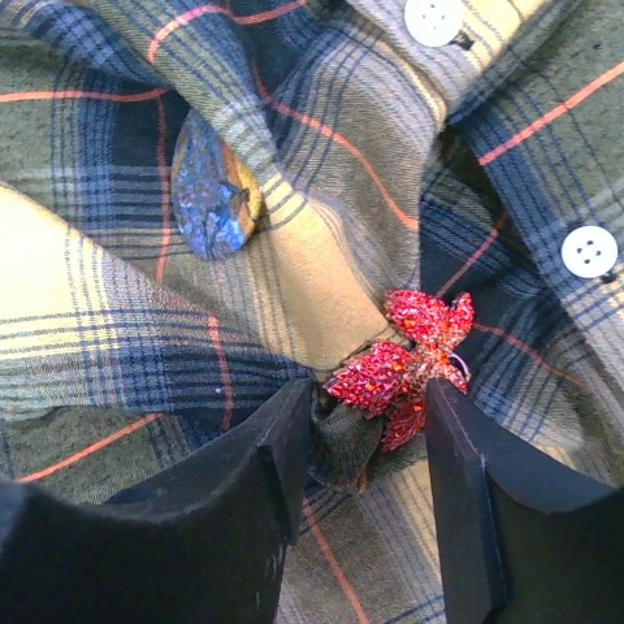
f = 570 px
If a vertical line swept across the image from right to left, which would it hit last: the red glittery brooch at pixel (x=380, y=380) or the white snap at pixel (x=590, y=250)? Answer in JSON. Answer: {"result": "the red glittery brooch"}
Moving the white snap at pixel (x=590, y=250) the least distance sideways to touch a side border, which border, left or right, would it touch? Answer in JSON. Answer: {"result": "right"}
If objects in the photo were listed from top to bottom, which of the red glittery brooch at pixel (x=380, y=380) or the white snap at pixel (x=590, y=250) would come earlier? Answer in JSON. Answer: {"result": "the white snap"}
